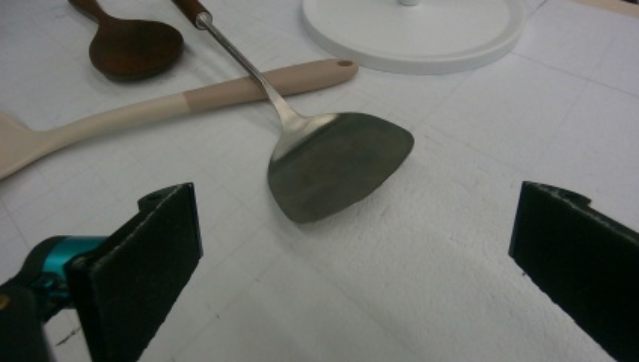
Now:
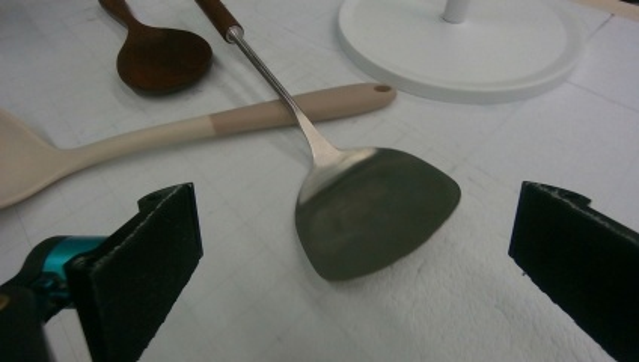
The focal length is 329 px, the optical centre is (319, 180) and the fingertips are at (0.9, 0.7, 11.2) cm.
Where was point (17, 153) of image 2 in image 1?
out of view
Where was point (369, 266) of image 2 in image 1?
[335, 207]
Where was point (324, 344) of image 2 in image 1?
[298, 280]
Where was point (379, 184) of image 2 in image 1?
[343, 142]
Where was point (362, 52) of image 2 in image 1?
[326, 34]
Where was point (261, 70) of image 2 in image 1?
[230, 50]
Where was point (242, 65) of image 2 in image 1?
[213, 51]
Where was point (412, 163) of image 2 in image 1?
[372, 122]
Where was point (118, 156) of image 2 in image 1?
[95, 134]
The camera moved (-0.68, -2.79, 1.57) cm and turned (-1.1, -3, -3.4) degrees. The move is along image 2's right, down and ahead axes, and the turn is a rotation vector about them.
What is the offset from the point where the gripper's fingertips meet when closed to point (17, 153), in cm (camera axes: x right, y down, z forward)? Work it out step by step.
Same point in image 1: out of view, so can't triangulate
Depth by eye ≈ 21.1 cm
Right of the camera ≈ -19.6 cm
Down from the camera ≈ -1.7 cm
Offset = (right, down, depth) - fingertips = (-19.6, -1.7, 21.1) - (0.9, 0.7, 11.2) = (-20.5, -2.4, 9.9) cm
Between the fingers? no
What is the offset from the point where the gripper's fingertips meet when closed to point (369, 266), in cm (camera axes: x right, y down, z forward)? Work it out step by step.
Same point in image 1: (335, 207)
Lens distortion: small
Without the rotation = (335, 207) rotated by (1.1, 3, 3.4) degrees = (351, 202)
Disparity in y = 202 - 266 = -64 px
Pixels from centre = 202 - 180 = 22 px
Depth = (focal length · move down - pixels from centre · move ahead) / disparity = (329 · (-2.79) - 22 · 1.57) / (-64) = (-917.91 - 34.54) / (-64) = -952.45 / (-64) = 14.9 cm
Right of the camera = (x - centre x) · depth / focal length = (369 - 319) · 14.9 / 329 = 2.3 cm
Down from the camera = (y - centre y) · depth / focal length = (266 - 180) · 14.9 / 329 = 3.9 cm
Offset = (right, down, depth) - fingertips = (2.3, 3.9, 14.9) - (0.9, 0.7, 11.2) = (1.4, 3.2, 3.7) cm
Between the fingers? no
